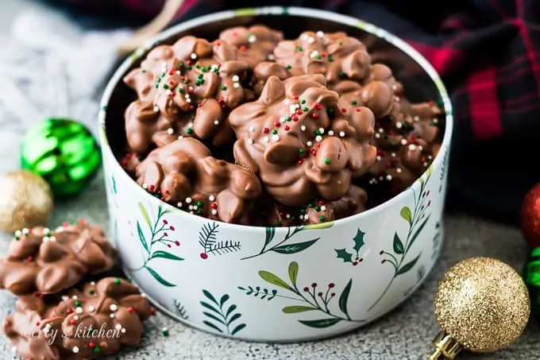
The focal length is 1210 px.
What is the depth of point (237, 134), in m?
0.540
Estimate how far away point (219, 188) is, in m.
0.533
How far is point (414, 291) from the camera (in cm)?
59.1
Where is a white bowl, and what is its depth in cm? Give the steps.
Location: (280, 257)
Opposite edges: (121, 257), (445, 186)
Size in the image = √((445 − 121)² + (257 − 186)²) = 332 px
True size ≈ 15.2 cm
Distance = focal length × true size / size in the image = 1210 × 15.2 / 332 = 55.4 cm
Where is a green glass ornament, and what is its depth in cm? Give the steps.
Location: (61, 155)
Opposite edges: (28, 130), (91, 177)
Size in the image = √((91 − 28)² + (177 − 130)²) = 79 px
True size ≈ 4.1 cm
Distance = focal length × true size / size in the image = 1210 × 4.1 / 79 = 62.8 cm
